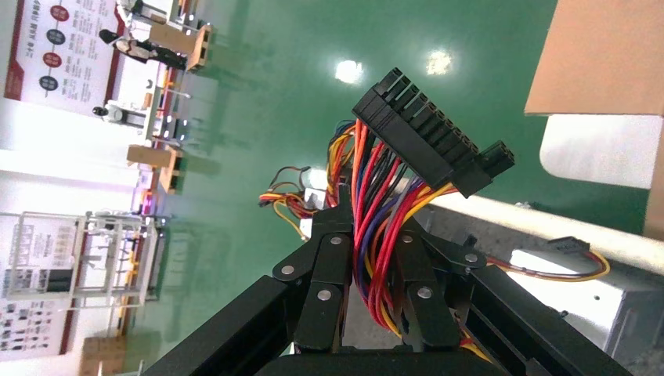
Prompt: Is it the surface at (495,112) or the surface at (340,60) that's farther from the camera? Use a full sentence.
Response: Out of the surface at (495,112) and the surface at (340,60), the one further from the camera is the surface at (340,60).

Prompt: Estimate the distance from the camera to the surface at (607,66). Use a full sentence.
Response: The camera's distance to the surface at (607,66) comes out to 0.35 m.

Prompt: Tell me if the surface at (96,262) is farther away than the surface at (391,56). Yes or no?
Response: yes

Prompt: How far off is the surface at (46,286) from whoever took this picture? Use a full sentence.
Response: The estimated depth of the surface at (46,286) from the camera is 5.92 m.

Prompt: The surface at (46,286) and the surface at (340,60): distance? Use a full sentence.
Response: A straight line from the surface at (46,286) to the surface at (340,60) would be 6.70 m long.

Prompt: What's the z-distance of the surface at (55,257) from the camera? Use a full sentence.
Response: From the lens, the surface at (55,257) is about 5.93 m away.

